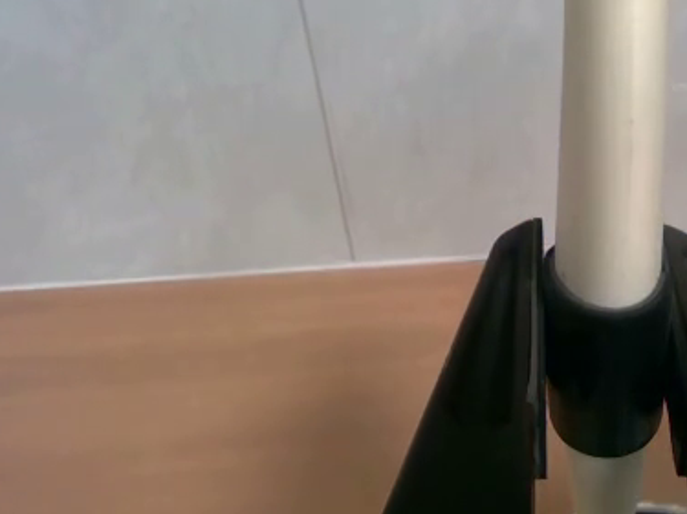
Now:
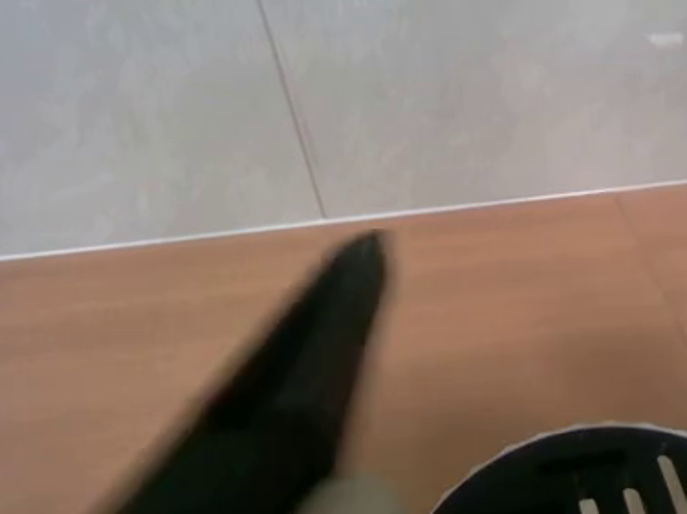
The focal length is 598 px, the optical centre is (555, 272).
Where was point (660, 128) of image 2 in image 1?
[679, 192]
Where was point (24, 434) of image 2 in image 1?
[65, 466]
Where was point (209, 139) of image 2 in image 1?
[252, 185]
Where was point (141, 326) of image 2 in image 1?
[178, 363]
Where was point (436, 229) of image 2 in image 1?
[462, 279]
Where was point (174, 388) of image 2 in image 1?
[209, 427]
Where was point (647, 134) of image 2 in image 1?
[667, 197]
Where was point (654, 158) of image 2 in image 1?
[672, 219]
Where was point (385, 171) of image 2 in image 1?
[415, 220]
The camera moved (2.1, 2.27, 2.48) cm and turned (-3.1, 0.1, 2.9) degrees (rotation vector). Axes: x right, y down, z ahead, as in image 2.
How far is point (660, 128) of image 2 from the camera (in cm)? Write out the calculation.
In image 1: (679, 192)
Lens distortion: small
Without the rotation = (679, 192) rotated by (3.1, -0.1, -2.9) degrees = (674, 153)
Shift in y = 153 - 128 = 25 px
Pixels from centre = 153 - 272 = -119 px
Depth = (focal length * move down - pixels from centre * move ahead) / shift = (598 * 2.27 - (-119) * 2.48) / 25 = (1357.46 - (-295.12)) / 25 = 1652.58 / 25 = 66.1 cm
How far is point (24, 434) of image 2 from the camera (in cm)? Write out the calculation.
In image 1: (65, 466)
Lens distortion: too large to triangulate
Estimated depth: about 41.3 cm
